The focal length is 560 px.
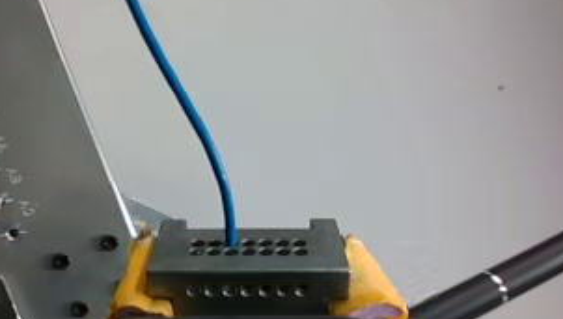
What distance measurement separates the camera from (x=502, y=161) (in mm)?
457

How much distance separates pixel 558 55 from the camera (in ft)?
1.581

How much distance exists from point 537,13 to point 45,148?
1.290 ft

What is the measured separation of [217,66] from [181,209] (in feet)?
0.318

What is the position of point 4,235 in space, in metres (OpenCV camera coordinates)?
(-0.160, 0.044, 0.313)

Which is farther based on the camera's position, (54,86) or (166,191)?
(166,191)

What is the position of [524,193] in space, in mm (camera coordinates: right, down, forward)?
(194, 27, 466)

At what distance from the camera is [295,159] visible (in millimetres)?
384

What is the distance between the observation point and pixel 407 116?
16.48 inches

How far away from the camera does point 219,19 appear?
0.370 m

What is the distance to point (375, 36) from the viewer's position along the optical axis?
1.353ft

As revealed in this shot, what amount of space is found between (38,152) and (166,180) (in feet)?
0.260

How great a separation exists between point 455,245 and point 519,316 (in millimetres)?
89

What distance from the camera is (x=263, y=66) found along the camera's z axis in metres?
0.379

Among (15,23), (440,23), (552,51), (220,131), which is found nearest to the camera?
(15,23)

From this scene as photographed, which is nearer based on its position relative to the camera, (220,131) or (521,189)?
(220,131)

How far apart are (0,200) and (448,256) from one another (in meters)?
0.314

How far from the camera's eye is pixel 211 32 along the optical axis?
36.8cm

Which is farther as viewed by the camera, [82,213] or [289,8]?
[289,8]

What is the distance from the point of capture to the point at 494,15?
0.460 m

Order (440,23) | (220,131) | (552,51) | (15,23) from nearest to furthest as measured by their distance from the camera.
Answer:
1. (15,23)
2. (220,131)
3. (440,23)
4. (552,51)

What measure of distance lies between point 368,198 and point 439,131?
7.9cm

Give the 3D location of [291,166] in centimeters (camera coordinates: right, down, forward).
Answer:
(0.7, 0.5, 38.3)
